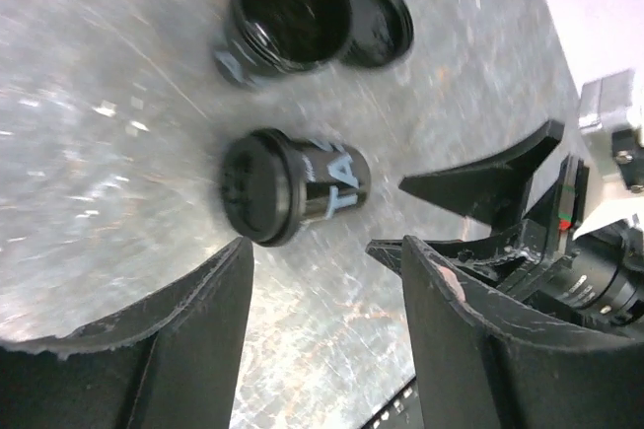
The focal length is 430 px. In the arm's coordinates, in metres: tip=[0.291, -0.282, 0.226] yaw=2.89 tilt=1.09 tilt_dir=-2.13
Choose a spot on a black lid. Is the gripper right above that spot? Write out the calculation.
Black lid: pixel (258, 194)
Going straight down, the gripper lands at: (189, 246)
Error right in the picture: about 0.035 m
Error up in the picture: about 0.037 m
Picture right, in the arm's axes = (cos(yaw), sin(yaw)) = (cos(2.89), sin(2.89)) = (-0.969, 0.249)
Picture up, in the arm's axes = (-sin(yaw), cos(yaw)) = (-0.249, -0.969)
Move = error right * picture right + error up * picture up = 0.035 * (-0.969, 0.249) + 0.037 * (-0.249, -0.969) = (-0.043, -0.027) m
Target = tip + move = (0.291, -0.282) + (-0.043, -0.027) = (0.248, -0.309) m
Length of the move = sqrt((-0.043)^2 + (-0.027)^2) = 0.051 m
Lined up (within 0.02 m)? 0.051 >= 0.02, so no
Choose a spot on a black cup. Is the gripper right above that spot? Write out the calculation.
Black cup: pixel (297, 181)
Going straight down, the gripper lands at: (189, 246)
Error right in the picture: about 0.053 m
Error up in the picture: about 0.044 m
Picture right, in the arm's axes = (cos(yaw), sin(yaw)) = (cos(2.89), sin(2.89)) = (-0.969, 0.249)
Picture up, in the arm's axes = (-sin(yaw), cos(yaw)) = (-0.249, -0.969)
Move = error right * picture right + error up * picture up = 0.053 * (-0.969, 0.249) + 0.044 * (-0.249, -0.969) = (-0.062, -0.029) m
Target = tip + move = (0.291, -0.282) + (-0.062, -0.029) = (0.229, -0.311) m
Length of the move = sqrt((-0.062)^2 + (-0.029)^2) = 0.068 m
Lined up (within 0.02 m)? 0.068 >= 0.02, so no
